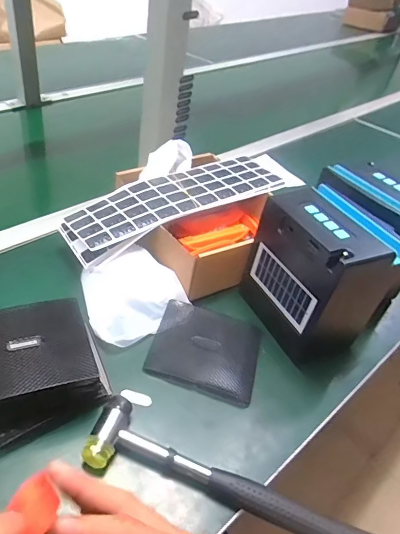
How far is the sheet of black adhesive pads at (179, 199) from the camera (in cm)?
55.2
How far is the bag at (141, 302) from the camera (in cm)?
46.0
